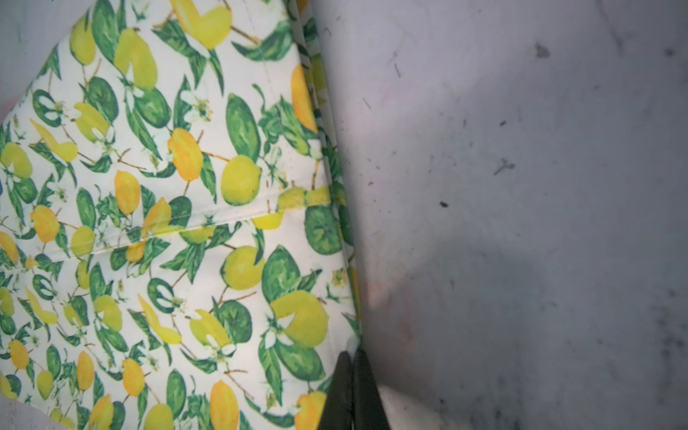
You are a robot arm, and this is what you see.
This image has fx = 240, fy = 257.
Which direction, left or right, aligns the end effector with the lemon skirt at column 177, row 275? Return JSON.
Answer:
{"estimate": "left"}
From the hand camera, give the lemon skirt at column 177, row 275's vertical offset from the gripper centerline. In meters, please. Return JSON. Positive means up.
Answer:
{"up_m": 0.007}
